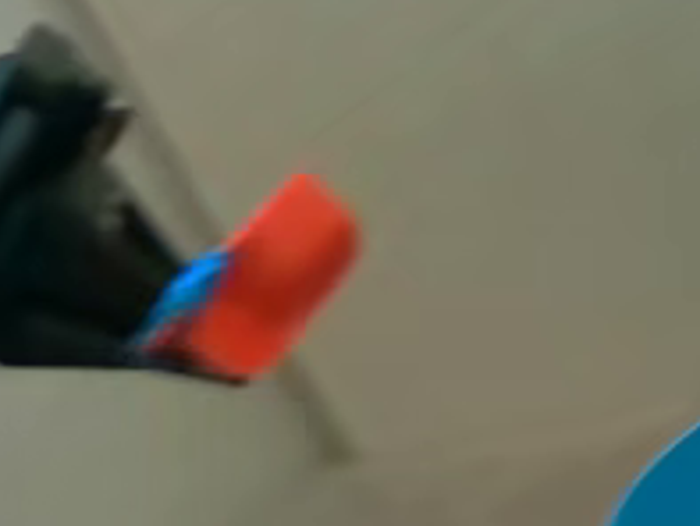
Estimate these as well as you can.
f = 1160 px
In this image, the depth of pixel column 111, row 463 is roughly 103.4cm.
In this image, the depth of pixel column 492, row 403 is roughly 93.8cm.
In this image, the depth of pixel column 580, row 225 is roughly 78.8cm.
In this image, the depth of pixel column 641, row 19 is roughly 68.2cm.
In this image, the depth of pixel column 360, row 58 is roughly 85.6cm.
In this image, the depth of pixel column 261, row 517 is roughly 109.4cm.
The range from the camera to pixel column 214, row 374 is 34.6cm.
